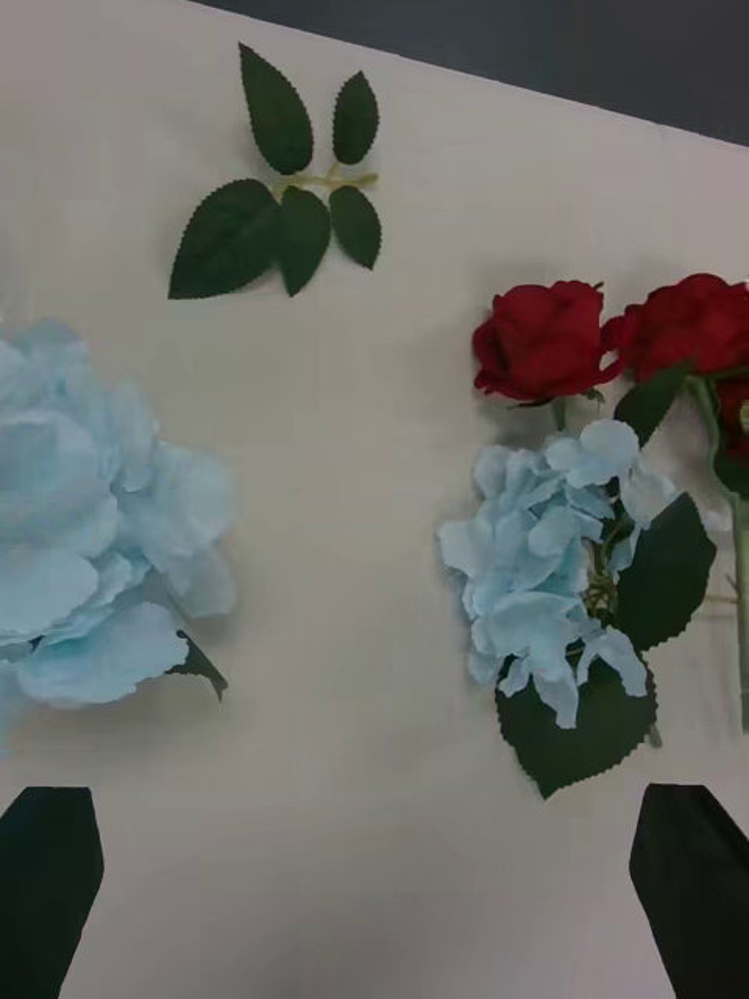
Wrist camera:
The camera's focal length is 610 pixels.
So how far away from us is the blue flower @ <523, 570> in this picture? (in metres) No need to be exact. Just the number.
0.32
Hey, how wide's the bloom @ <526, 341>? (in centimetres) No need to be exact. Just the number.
8
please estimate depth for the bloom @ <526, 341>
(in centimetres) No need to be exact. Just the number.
33
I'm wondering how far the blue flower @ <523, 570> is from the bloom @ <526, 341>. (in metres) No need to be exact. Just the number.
0.12
